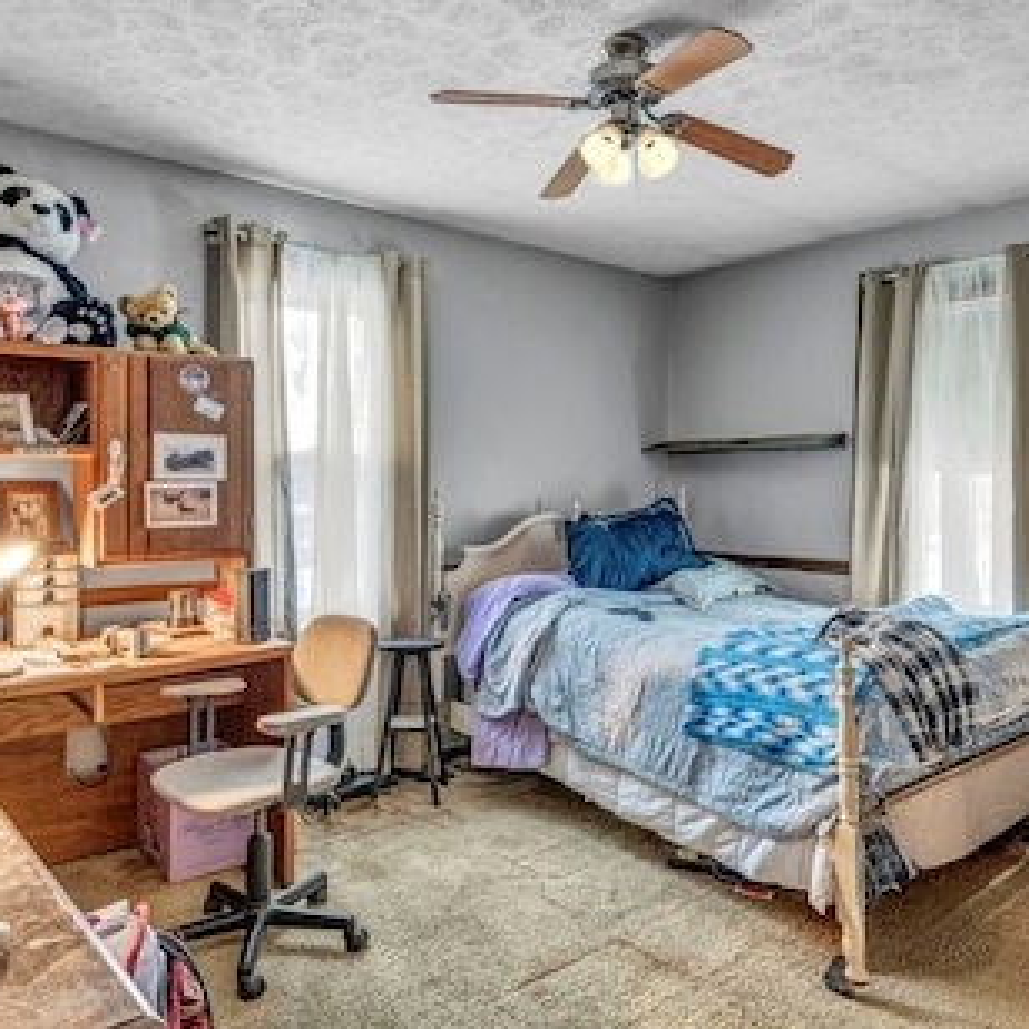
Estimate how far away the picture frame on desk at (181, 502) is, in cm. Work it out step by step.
Endpoints: (143, 505), (218, 505)
True span ≈ 26.7 cm
Span in the image = 218 - 143 = 75 px
Focal length ≈ 890 px
Distance from the camera = focal length × true span / span in the image = 890 × 26.7 / 75 = 316.8 cm
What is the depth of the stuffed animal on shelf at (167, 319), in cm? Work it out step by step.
Endpoints: (119, 299), (215, 355)
True span ≈ 39.5 cm
Span in the image = √((215 - 119)² + (355 - 299)²) = 111 px
Distance from the camera = focal length × true span / span in the image = 890 × 39.5 / 111 = 316.7 cm
